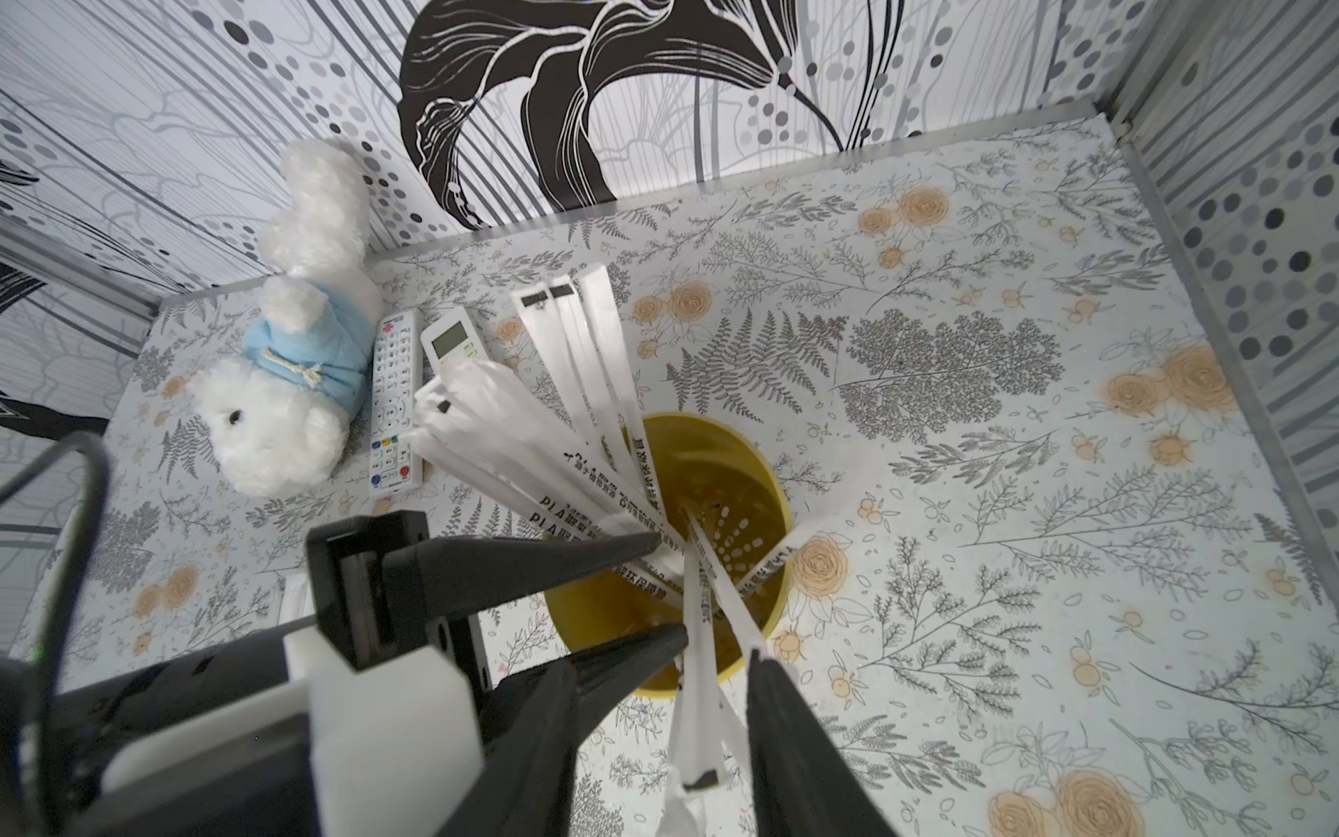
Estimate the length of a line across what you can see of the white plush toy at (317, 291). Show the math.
Real size ≈ 28.5 cm
Endpoints: (237, 488), (362, 182)
Size in the image = sqrt((362 - 237)^2 + (488 - 182)^2) = 331 px
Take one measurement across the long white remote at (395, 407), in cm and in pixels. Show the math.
Real size ≈ 17.8 cm
Endpoints: (395, 492), (396, 312)
Size in the image = sqrt((396 - 395)^2 + (492 - 312)^2) = 180 px
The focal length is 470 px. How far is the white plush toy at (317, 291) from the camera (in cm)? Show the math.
Depth = focal length * real size / size in the image = 470 * 28.5 / 331 = 40.5 cm
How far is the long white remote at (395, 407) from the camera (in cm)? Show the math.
Depth = focal length * real size / size in the image = 470 * 17.8 / 180 = 46.5 cm
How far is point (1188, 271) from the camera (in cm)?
37.7
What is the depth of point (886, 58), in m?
0.40
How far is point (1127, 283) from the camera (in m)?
0.34
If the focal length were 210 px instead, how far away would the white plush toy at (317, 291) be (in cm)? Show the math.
Depth = focal length * real size / size in the image = 210 * 28.5 / 331 = 18.1 cm
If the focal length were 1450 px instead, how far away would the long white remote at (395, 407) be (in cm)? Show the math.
Depth = focal length * real size / size in the image = 1450 * 17.8 / 180 = 143.4 cm
